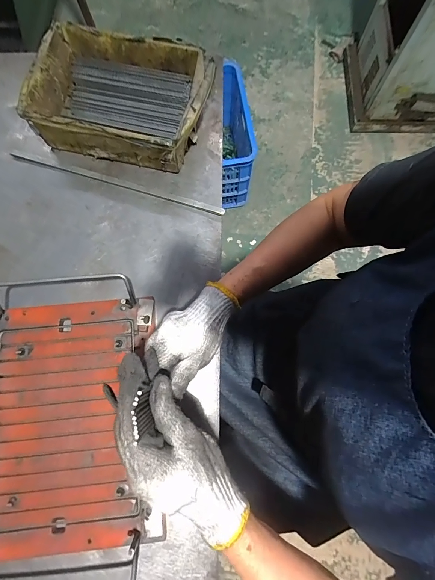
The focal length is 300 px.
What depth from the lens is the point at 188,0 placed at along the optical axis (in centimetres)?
160.9

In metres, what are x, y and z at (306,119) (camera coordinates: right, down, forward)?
(0.390, -0.745, 1.311)

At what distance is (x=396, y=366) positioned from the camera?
23.2 cm

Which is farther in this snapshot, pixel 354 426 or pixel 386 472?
pixel 354 426

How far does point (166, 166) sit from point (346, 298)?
1.112 ft

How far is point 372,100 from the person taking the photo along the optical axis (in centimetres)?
116.3

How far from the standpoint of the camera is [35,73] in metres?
0.446

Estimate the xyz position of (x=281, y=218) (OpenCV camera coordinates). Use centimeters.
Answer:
(26.3, -29.3, 122.4)

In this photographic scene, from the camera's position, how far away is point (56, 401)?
1.307 ft

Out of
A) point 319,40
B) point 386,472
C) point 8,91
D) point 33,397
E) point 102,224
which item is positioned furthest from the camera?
point 319,40

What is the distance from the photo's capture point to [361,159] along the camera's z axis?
1.245 m

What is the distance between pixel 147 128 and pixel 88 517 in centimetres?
56.4

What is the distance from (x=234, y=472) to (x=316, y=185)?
111.3 centimetres

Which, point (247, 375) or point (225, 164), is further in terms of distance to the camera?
point (225, 164)

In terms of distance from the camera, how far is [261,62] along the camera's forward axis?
1.423 meters

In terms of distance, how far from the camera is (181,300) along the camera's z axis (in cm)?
44.5

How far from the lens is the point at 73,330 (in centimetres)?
41.9

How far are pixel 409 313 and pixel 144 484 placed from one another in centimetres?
24.2

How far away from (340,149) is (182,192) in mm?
1078

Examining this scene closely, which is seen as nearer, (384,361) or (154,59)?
(384,361)

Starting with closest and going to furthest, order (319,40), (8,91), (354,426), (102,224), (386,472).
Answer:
(386,472)
(354,426)
(102,224)
(8,91)
(319,40)

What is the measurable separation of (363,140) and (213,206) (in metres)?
1.136

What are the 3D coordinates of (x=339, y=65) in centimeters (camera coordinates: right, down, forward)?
(54.3, -100.4, 134.2)
